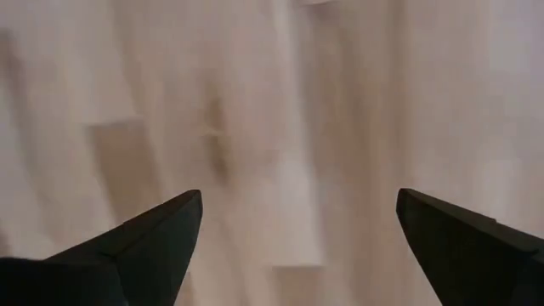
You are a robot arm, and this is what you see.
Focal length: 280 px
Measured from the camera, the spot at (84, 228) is 18cm away.
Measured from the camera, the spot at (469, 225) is 7cm away.
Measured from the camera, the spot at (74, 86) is 16cm away.
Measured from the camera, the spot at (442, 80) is 14cm away.
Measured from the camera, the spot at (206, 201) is 17cm away.
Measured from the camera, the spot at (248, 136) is 15cm away.
